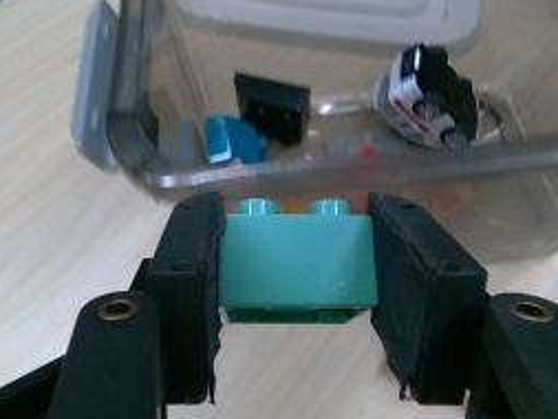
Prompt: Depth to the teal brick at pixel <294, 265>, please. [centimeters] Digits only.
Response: 9.5

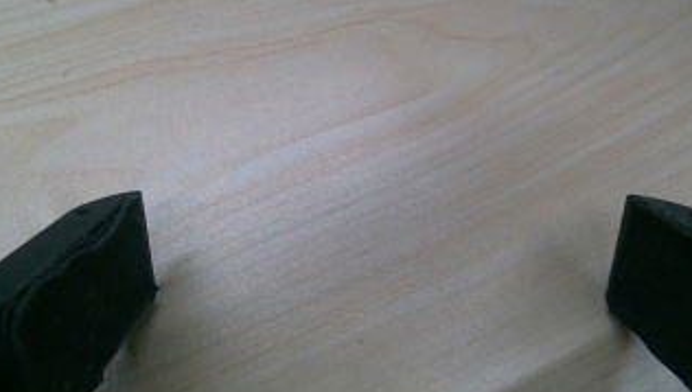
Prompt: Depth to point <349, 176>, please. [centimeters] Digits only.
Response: 11.0

